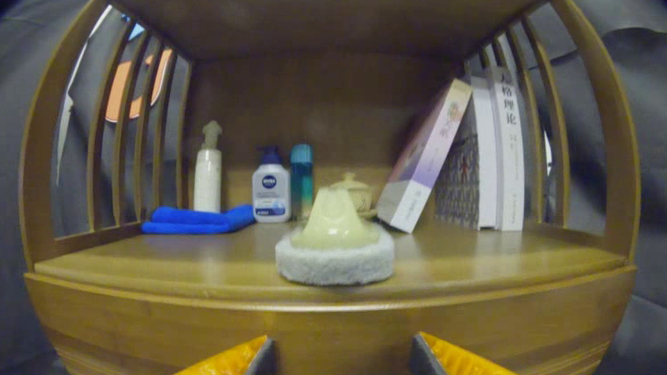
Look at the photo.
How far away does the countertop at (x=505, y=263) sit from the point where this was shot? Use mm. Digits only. 172
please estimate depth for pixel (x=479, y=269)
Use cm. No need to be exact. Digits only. 16
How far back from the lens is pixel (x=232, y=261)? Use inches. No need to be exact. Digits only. 8
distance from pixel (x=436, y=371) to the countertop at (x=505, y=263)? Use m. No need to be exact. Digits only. 0.12
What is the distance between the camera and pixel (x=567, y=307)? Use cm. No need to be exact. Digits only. 13
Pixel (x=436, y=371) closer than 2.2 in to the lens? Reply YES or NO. NO
